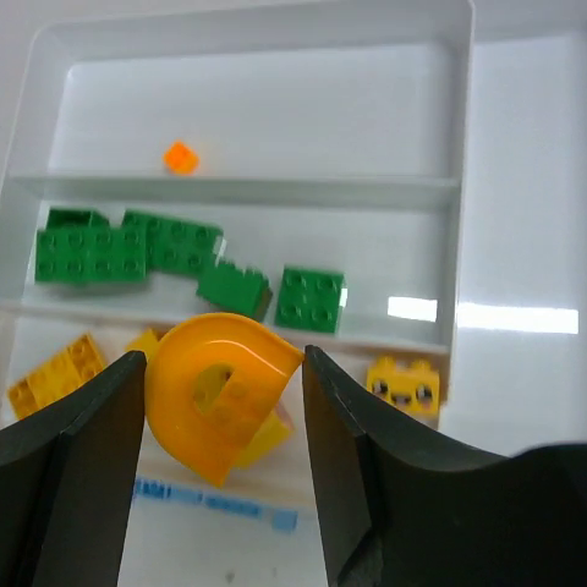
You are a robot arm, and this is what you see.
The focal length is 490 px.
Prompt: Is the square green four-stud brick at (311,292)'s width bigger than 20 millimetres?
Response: Yes

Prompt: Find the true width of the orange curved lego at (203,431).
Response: 38 millimetres

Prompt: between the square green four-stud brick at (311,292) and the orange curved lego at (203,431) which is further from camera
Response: The square green four-stud brick

